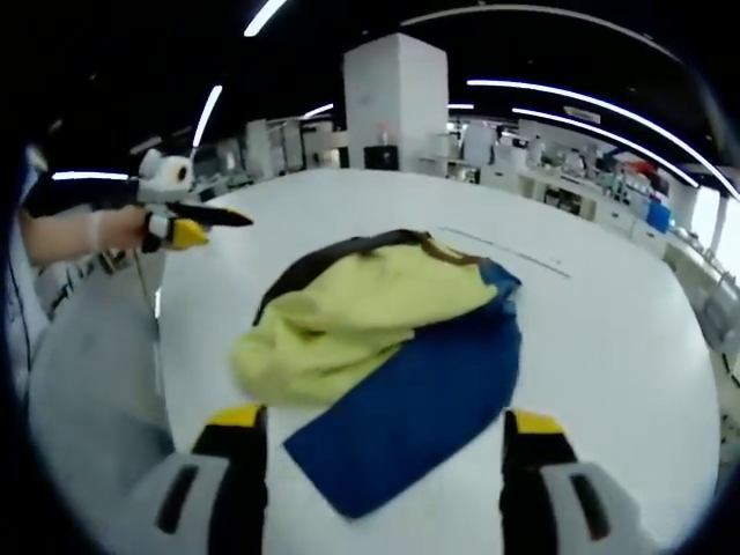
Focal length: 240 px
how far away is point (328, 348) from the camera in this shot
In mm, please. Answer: Around 208 mm
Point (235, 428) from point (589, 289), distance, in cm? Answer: Around 48.0 cm
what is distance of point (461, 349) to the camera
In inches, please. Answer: Around 8.7 in
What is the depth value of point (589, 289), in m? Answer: Around 0.306 m
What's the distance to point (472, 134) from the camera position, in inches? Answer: Around 74.4 in
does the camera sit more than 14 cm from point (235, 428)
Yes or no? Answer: No
